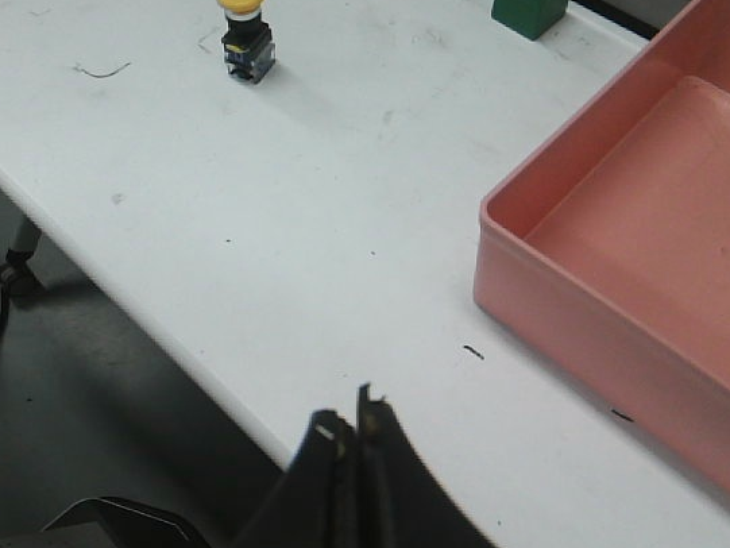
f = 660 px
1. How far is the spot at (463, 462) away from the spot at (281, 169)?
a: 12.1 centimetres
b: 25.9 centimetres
b: 25.9 centimetres
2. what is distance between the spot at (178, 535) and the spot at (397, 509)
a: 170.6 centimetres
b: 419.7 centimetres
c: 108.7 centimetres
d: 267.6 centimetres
c: 108.7 centimetres
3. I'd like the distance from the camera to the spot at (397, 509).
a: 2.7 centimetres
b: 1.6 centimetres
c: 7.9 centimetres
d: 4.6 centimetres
c: 7.9 centimetres
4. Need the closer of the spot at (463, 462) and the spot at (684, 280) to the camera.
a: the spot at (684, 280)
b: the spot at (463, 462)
b: the spot at (463, 462)
